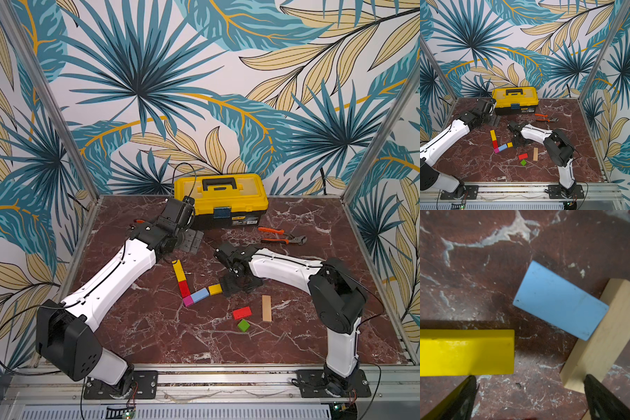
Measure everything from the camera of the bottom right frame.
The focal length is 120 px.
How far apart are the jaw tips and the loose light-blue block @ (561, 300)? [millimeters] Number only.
64

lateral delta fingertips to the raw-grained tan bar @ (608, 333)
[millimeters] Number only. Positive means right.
+58

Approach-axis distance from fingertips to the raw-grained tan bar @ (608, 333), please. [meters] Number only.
0.011

